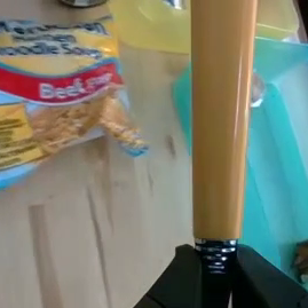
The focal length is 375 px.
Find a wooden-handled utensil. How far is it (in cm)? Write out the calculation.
Location: (222, 126)
Endpoints: (193, 120), (248, 120)
Apparent span = 248 - 193 = 55 px
Physical span ~ 1.5 cm
Depth = focal length * physical span / apparent span = 375 * 1.5 / 55 = 10.2 cm
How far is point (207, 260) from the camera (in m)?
0.098
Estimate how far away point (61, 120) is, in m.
0.217
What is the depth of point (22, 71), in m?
0.212
